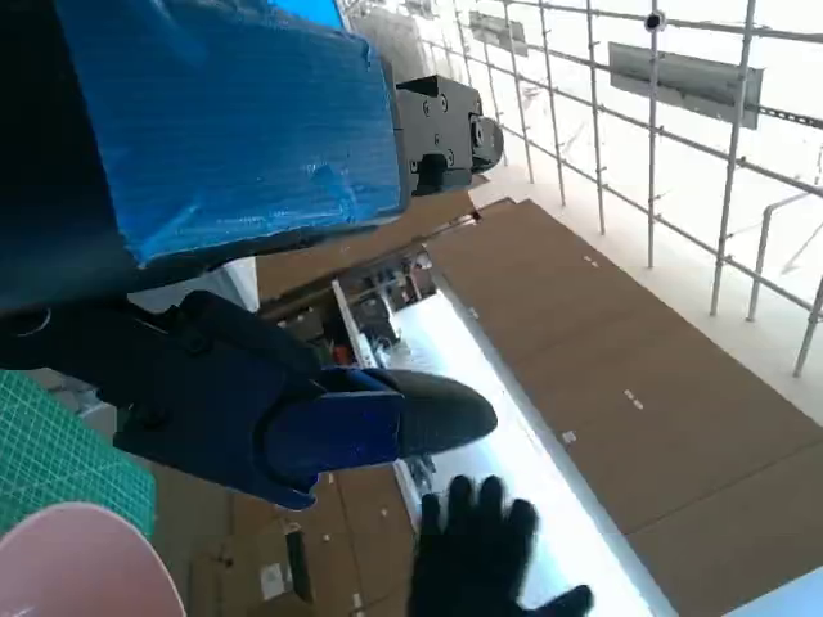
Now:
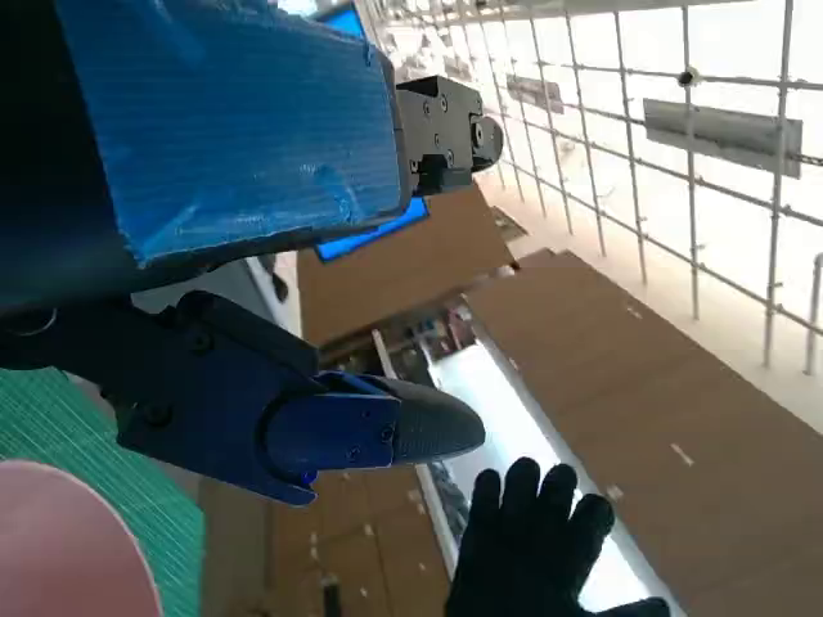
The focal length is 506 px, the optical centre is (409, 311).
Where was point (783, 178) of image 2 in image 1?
[741, 129]
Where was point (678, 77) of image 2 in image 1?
[645, 20]
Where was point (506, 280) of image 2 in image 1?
[466, 230]
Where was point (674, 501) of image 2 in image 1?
[624, 443]
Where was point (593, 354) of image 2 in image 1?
[551, 303]
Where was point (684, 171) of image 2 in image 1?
[646, 120]
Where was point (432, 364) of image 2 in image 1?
[393, 314]
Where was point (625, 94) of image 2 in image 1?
[591, 37]
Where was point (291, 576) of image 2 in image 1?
[254, 525]
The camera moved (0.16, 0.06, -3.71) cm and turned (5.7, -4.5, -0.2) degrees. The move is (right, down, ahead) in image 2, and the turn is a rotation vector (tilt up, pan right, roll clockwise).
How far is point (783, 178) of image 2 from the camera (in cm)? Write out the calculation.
Same point in image 1: (741, 129)
Lens distortion: small
Without the rotation = (741, 129) rotated by (-5.7, 4.5, 0.2) degrees = (790, 177)
Shift in x = 790 − 783 = 7 px, too small to triangulate
Estimated depth ≈ 258.7 cm
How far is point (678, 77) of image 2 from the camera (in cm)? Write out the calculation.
Same point in image 1: (645, 20)
Lens distortion: small
Without the rotation = (645, 20) rotated by (-5.7, 4.5, 0.2) degrees = (683, 75)
Shift in x = 683 − 678 = 5 px, too small to triangulate
Estimated depth ≈ 292.0 cm
